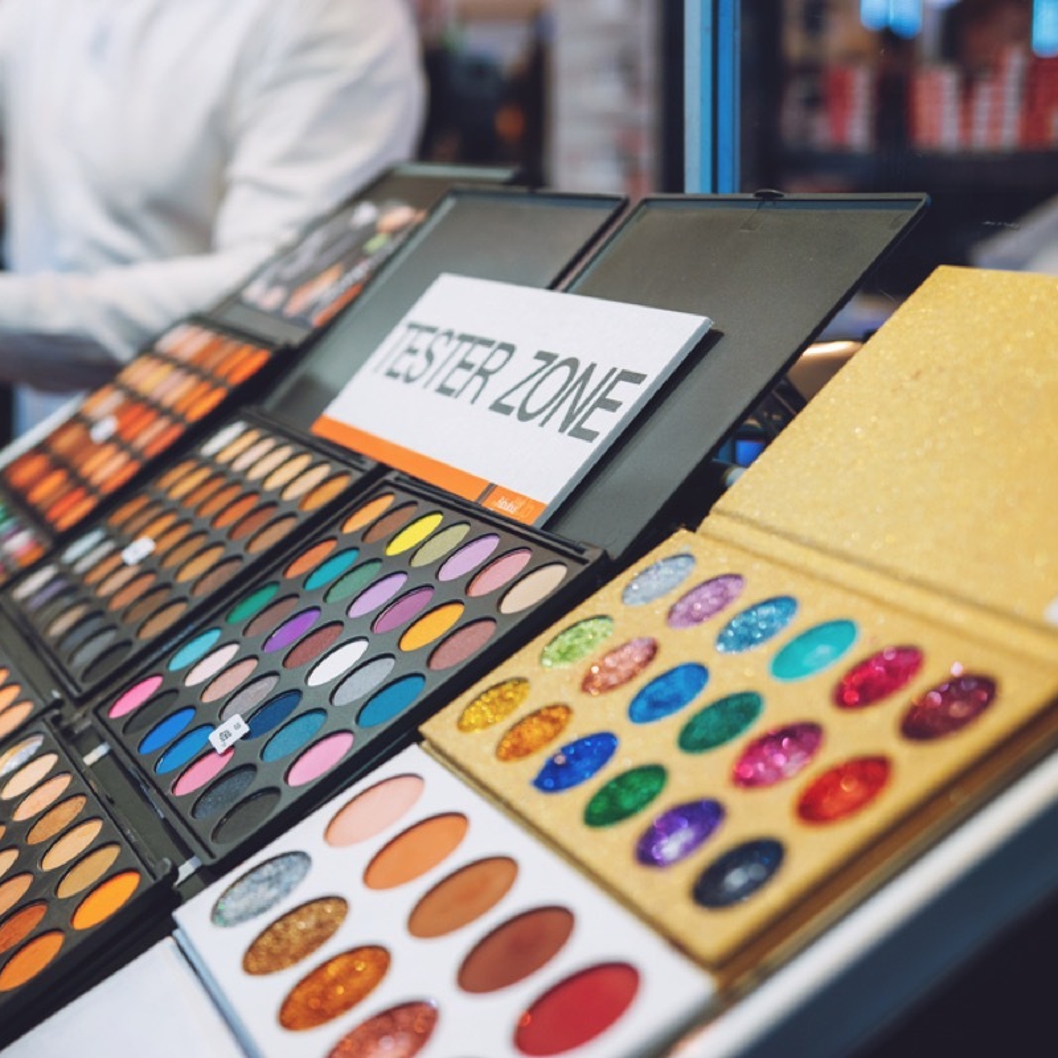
longest dimension the open makeup palette located at 423,552
Answer: 0.305 meters
What's the spatial distance between the open makeup palette located at 423,552 and the white sign card located at 505,388?
Answer: 0.070 meters
wondering how long the white sign card located at 505,388 is
Answer: 0.138 meters
